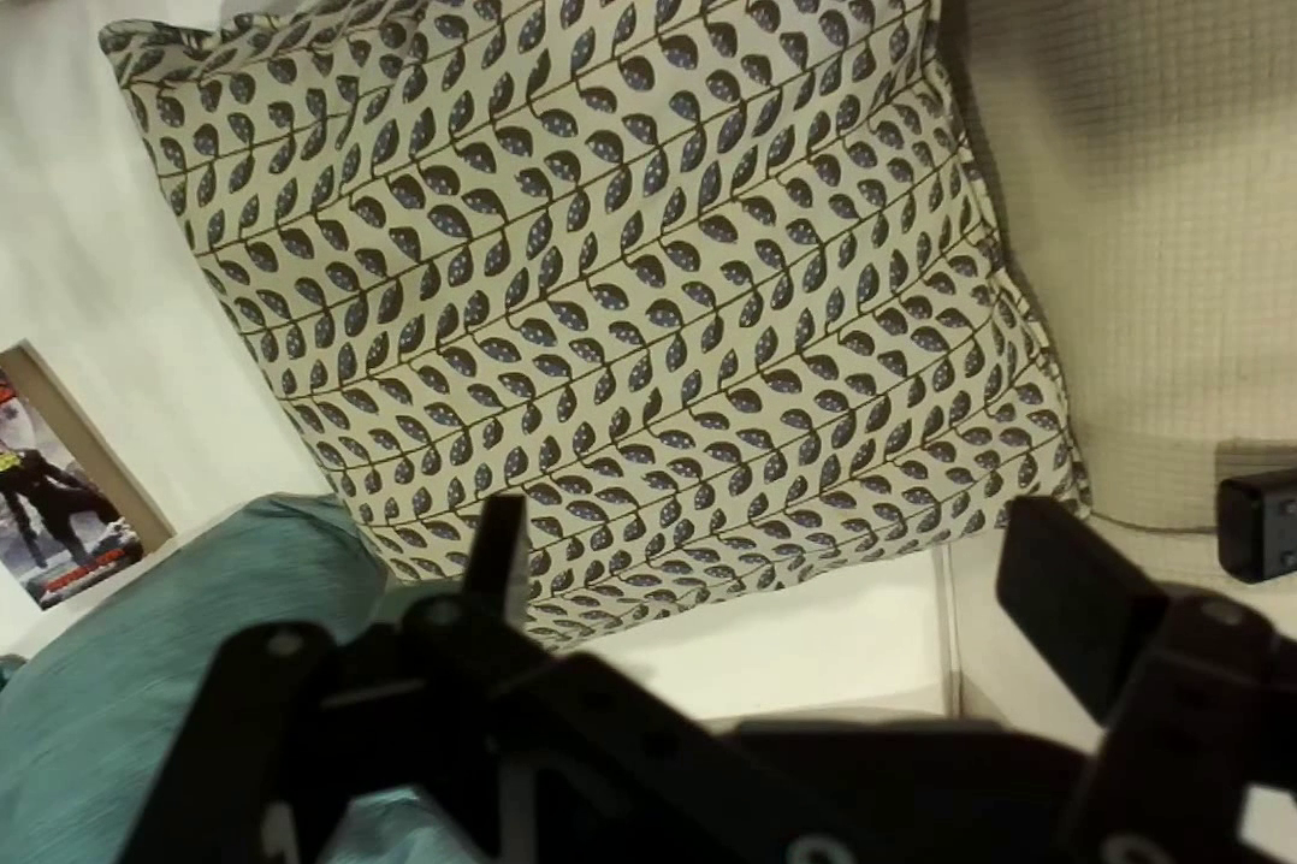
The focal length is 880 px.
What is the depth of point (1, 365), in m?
0.602
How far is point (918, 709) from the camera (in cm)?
74.5
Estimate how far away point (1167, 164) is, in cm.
43.5
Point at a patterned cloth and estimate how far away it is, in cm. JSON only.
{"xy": [594, 238], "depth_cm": 42.9}
